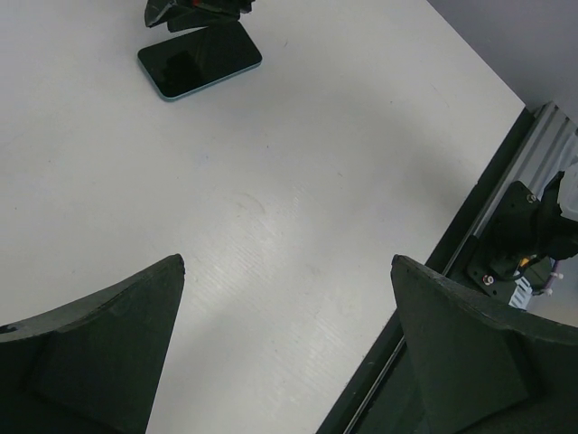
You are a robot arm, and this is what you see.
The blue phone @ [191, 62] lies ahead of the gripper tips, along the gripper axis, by 0.341 meters.
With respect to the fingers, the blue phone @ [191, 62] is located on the left.
